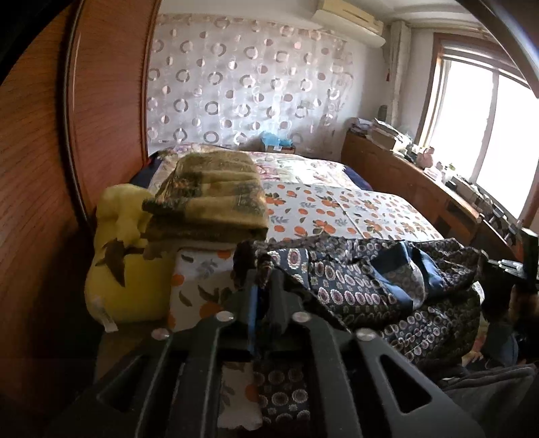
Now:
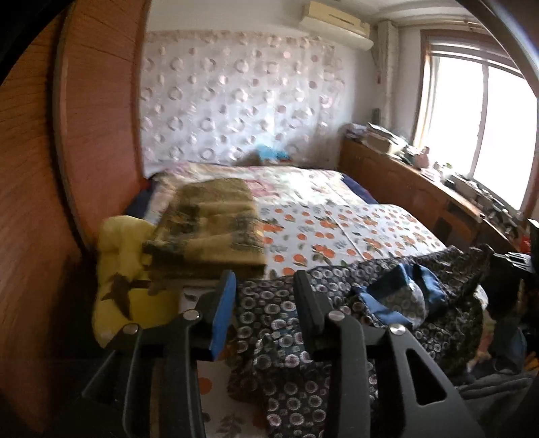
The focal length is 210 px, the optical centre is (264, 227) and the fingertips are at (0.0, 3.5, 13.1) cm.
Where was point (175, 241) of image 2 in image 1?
[176, 199]
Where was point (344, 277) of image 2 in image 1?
[348, 247]
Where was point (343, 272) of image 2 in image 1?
[347, 243]
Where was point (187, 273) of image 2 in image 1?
[186, 232]
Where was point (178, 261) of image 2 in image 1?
[178, 220]
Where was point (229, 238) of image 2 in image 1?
[231, 200]
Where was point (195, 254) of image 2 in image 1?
[196, 212]
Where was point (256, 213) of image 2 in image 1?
[259, 183]
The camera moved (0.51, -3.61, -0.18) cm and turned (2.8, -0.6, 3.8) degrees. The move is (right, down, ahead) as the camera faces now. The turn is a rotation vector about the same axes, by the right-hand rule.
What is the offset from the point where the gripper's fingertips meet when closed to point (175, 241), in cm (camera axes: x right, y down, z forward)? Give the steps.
Match in image 1: (176, 199)
Lens distortion: too large to triangulate
Depth by eye ≈ 26.8 cm
Right of the camera ≈ -12.2 cm
Down from the camera ≈ 1.9 cm
Offset = (right, down, depth) − fingertips = (-12.2, 1.9, 26.8) − (0.0, 3.5, 13.1) = (-12.2, -1.6, 13.7) cm
Would the fingertips close on that exact spot? no
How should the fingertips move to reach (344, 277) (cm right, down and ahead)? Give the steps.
Match in image 1: (348, 247)
Lens distortion: too large to triangulate
Depth by eye ≈ 31.4 cm
Right of the camera ≈ 13.0 cm
Down from the camera ≈ 8.1 cm
Offset = (right, down, depth) − fingertips = (13.0, 8.1, 31.4) − (0.0, 3.5, 13.1) = (13.0, 4.6, 18.3) cm
Would the fingertips close on that exact spot? no
